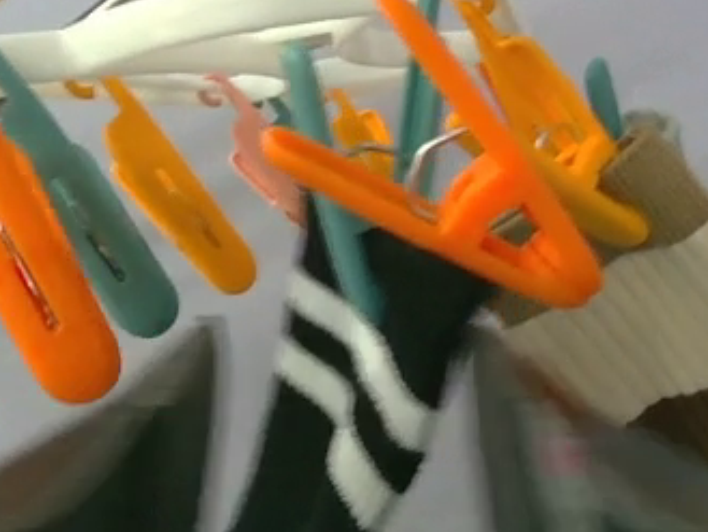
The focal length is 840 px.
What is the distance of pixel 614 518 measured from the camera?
0.070m

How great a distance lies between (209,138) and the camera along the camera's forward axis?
1.574 ft

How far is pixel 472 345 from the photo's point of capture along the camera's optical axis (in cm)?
14.1

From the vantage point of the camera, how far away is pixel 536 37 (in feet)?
1.607

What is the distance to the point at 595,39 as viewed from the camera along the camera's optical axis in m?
0.495

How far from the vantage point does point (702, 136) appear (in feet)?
1.704

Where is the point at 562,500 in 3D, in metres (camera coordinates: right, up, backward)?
(0.020, -0.023, -0.083)

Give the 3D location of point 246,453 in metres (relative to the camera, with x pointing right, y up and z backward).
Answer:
(-0.067, -0.116, -0.527)

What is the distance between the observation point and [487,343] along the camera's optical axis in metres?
0.135

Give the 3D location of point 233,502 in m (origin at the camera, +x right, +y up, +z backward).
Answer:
(-0.076, -0.149, -0.537)

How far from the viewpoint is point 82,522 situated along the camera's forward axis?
2.88 inches

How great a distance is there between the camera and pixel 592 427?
0.321ft

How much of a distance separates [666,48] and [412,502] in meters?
0.326
